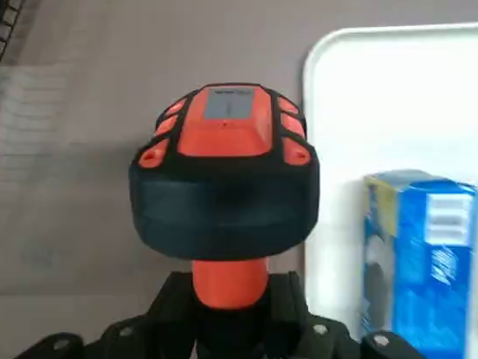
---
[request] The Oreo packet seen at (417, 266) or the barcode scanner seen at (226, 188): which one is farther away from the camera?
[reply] Oreo packet
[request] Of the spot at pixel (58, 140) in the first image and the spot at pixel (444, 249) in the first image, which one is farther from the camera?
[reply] spot at pixel (58, 140) in the first image
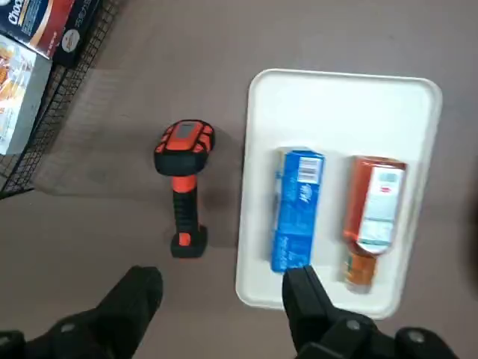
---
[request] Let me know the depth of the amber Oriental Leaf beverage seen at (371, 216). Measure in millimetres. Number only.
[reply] 383
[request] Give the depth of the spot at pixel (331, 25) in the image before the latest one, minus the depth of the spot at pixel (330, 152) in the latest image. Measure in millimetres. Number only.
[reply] -179
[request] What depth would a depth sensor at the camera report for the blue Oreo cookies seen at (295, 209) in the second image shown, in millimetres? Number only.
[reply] 396
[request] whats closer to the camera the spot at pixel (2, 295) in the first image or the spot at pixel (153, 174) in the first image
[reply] spot at pixel (153, 174) in the first image
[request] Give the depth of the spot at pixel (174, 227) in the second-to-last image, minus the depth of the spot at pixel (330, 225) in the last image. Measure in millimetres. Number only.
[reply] -366
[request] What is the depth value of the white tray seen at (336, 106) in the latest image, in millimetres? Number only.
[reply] 416
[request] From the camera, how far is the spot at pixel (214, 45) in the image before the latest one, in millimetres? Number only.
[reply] 264
